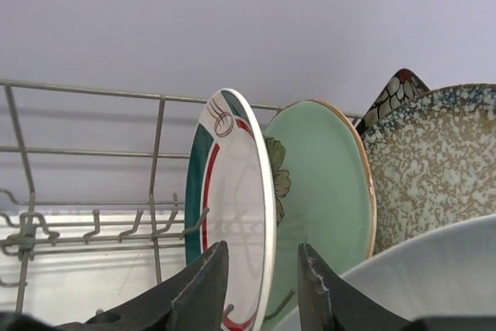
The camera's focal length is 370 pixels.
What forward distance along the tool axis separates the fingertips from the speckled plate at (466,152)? 10.5 centimetres
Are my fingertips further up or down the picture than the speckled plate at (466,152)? down
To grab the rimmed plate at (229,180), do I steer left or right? left
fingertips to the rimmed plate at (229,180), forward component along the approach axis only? 12.3 centimetres
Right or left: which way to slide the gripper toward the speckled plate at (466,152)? right
